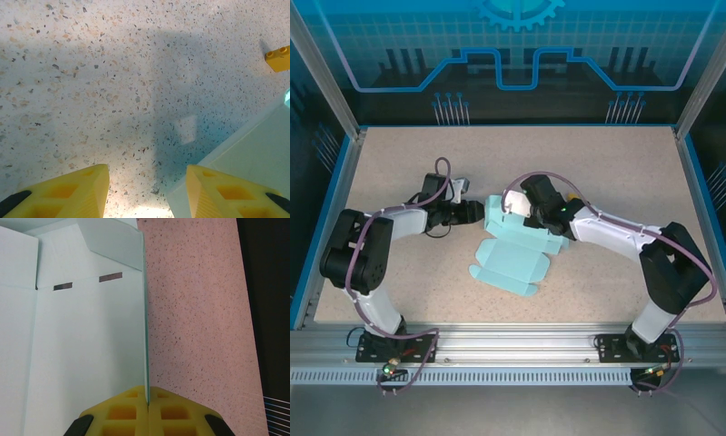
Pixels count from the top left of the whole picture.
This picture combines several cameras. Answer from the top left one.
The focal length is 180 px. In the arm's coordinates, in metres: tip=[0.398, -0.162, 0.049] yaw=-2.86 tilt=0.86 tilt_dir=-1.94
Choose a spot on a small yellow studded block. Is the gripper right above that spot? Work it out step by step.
Small yellow studded block: pixel (278, 58)
Going straight down, the gripper lands at: (117, 165)
Gap right in the image ≈ 0.247 m
Gap up in the image ≈ 0.137 m
Image right, in the arm's axes = (cos(yaw), sin(yaw)) = (cos(-2.86), sin(-2.86)) = (-0.961, -0.278)
Image up, in the arm's axes = (-sin(yaw), cos(yaw)) = (0.278, -0.961)
Move = gap right · image right + gap up · image up = 0.247 · (-0.961, -0.278) + 0.137 · (0.278, -0.961) = (-0.199, -0.200) m
New position = tip + move = (0.398, -0.162) + (-0.199, -0.200) = (0.199, -0.362) m
Distance to move = √((-0.199)² + (-0.200)²) = 0.282 m
Lined up (within 0.02 m)? 0.282 ≥ 0.02, so no
